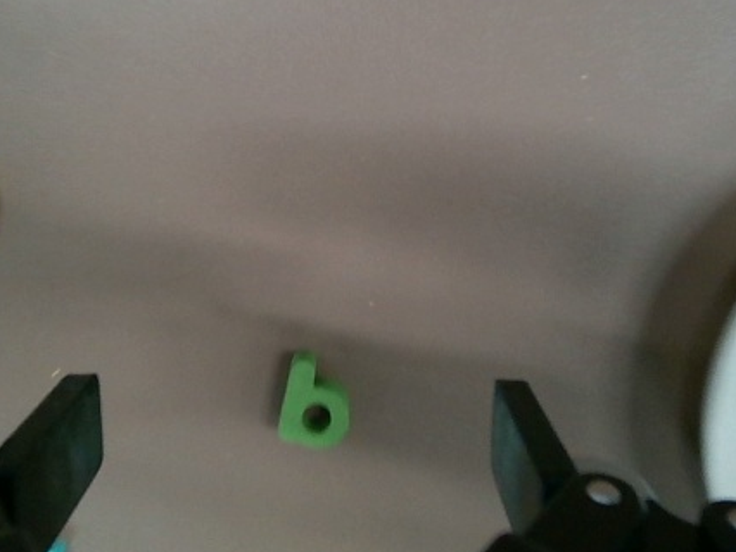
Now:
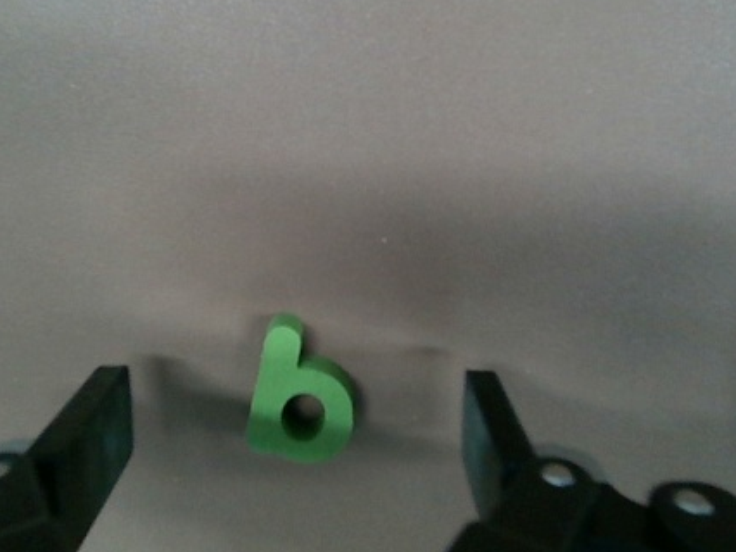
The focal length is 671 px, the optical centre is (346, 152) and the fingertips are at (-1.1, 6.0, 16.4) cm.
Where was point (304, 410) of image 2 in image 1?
[316, 412]
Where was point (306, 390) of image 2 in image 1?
[319, 402]
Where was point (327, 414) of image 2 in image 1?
[332, 419]
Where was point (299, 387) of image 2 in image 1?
[314, 400]
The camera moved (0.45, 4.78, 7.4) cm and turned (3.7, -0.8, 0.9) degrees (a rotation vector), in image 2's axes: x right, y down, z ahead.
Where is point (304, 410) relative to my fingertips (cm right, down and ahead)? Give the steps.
In image 1: (316, 412)
Lens distortion: small
With the camera's turn undone = (316, 412) rotated by (-3.7, 0.8, -0.9) degrees = (329, 463)
Shift in y = 463 - 410 = 53 px
Pixels from centre = 463 - 152 = 311 px
Depth = (focal length * move down - pixels from centre * move ahead) / shift = (671 * 4.78 - 311 * 7.4) / 53 = (3207.38 - 2301.4) / 53 = 905.98 / 53 = 17.1 cm
Right of the camera = (x - centre x) * depth / focal length = (304 - 346) * 17.1 / 671 = -1.1 cm
Down from the camera = (y - centre y) * depth / focal length = (410 - 152) * 17.1 / 671 = 6.6 cm
From the fingertips = (right, down, depth) - fingertips = (-1.1, 6.6, 17.1) - (-1.1, 6.0, 16.4) = (0.0, 0.6, 0.7) cm
Would closing now pinch that exact spot? maybe
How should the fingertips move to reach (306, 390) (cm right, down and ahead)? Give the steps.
In image 1: (319, 402)
Lens distortion: small
With the camera's turn undone = (319, 402) rotated by (-3.7, 0.8, -0.9) degrees = (332, 453)
Shift in y = 453 - 390 = 63 px
Pixels from centre = 453 - 152 = 301 px
Depth = (focal length * move down - pixels from centre * move ahead) / shift = (671 * 4.78 - 301 * 7.4) / 63 = (3207.38 - 2227.4) / 63 = 979.98 / 63 = 15.6 cm
Right of the camera = (x - centre x) * depth / focal length = (306 - 346) * 15.6 / 671 = -0.9 cm
Down from the camera = (y - centre y) * depth / focal length = (390 - 152) * 15.6 / 671 = 5.5 cm
From the fingertips = (right, down, depth) - fingertips = (-0.9, 5.5, 15.6) - (-1.1, 6.0, 16.4) = (0.2, -0.5, -0.8) cm
Would closing now pinch that exact spot? yes
